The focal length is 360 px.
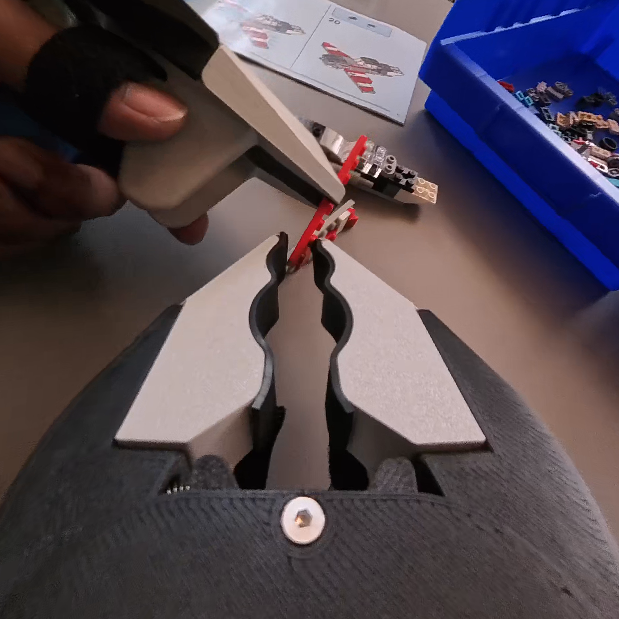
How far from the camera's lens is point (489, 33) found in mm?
239

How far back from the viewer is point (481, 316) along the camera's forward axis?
209 millimetres

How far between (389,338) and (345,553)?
0.155 ft

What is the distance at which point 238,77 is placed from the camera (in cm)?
10.8

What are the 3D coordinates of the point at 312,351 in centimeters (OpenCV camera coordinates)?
(0.2, 1.9, 17.8)

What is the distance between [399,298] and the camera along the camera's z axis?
0.101m

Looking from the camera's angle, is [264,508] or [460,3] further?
[460,3]

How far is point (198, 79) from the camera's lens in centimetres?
10.6

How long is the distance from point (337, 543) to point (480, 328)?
0.181 m

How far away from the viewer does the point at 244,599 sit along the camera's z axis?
0.155 feet

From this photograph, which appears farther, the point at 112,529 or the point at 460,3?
the point at 460,3

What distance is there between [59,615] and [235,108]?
0.396ft

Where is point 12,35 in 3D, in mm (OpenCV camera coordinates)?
(-83, -77, 92)

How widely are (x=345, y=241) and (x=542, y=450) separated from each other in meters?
0.155

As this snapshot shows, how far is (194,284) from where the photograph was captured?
0.581ft

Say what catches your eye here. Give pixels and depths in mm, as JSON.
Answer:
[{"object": "grey tabletop", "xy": [479, 332], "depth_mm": 204}]

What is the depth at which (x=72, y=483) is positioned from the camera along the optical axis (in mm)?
60
